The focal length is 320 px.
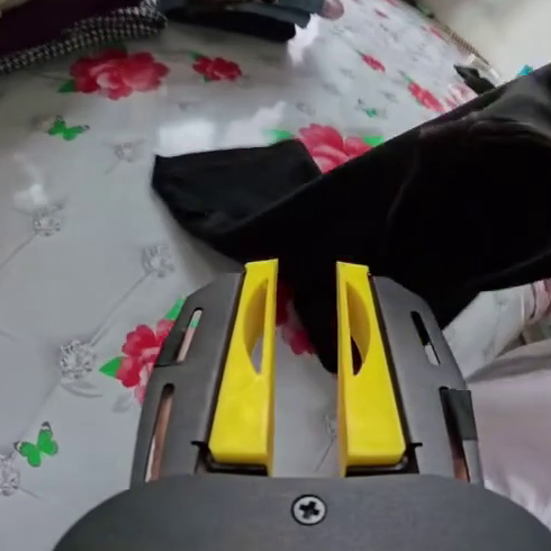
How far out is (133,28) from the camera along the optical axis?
368 mm

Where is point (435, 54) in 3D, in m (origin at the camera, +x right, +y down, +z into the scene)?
(0.623, -0.900, 0.978)

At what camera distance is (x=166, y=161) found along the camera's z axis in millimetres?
322

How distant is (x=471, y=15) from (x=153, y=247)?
221.9cm

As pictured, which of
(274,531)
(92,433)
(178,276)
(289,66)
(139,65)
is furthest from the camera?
(289,66)

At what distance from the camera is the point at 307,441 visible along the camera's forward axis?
0.253 m

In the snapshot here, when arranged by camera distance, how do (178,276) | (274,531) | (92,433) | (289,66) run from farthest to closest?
(289,66) > (178,276) > (92,433) > (274,531)

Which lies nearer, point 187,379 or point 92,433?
point 187,379

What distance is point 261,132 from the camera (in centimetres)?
39.6

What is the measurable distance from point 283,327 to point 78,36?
493mm

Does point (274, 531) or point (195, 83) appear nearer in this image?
point (274, 531)

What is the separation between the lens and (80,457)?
192 mm

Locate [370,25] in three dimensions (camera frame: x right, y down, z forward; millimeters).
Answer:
(292, -840, 825)

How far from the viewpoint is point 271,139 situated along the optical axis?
15.56 inches

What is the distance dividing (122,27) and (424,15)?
1978 mm

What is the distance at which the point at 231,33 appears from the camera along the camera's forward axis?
0.491 m

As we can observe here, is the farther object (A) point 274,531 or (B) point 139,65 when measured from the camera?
(B) point 139,65

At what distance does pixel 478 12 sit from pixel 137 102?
2101mm

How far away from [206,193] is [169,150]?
7.6cm

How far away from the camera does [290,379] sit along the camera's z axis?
273mm

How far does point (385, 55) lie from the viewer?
0.717 m

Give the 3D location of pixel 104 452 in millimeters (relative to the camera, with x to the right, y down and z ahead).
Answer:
(-132, 131, 200)

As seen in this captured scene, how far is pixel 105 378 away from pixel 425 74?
1.074 m
